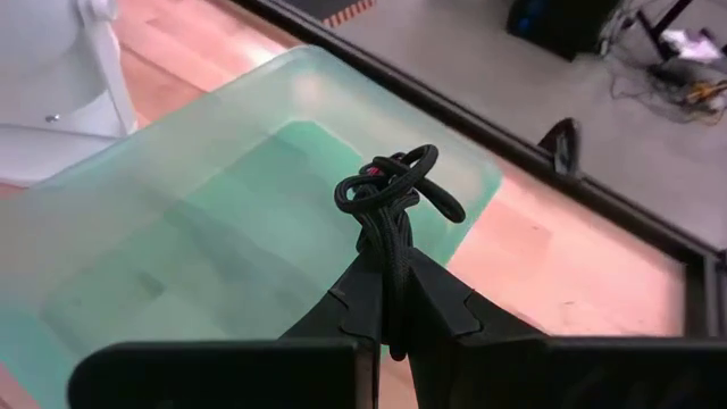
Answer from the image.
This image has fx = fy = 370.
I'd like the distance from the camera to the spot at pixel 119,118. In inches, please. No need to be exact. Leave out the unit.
10

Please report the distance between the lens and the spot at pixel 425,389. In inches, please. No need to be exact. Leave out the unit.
3

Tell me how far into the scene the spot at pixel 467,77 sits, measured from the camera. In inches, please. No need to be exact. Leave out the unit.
73

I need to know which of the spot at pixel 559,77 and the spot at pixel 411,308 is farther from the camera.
spot at pixel 559,77

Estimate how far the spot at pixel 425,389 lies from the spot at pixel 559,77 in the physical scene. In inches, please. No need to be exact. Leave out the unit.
93

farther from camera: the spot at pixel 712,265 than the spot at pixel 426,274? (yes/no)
Yes

